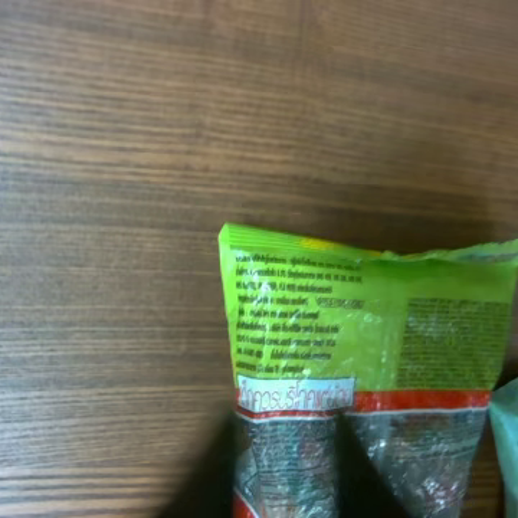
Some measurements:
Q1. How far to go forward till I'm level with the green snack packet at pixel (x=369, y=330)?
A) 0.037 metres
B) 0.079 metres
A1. B) 0.079 metres

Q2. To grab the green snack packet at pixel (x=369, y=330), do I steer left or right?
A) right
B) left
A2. A) right

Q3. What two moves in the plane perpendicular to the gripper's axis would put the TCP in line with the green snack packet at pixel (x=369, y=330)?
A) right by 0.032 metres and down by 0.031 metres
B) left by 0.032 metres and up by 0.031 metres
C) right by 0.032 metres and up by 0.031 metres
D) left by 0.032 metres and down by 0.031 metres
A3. A) right by 0.032 metres and down by 0.031 metres

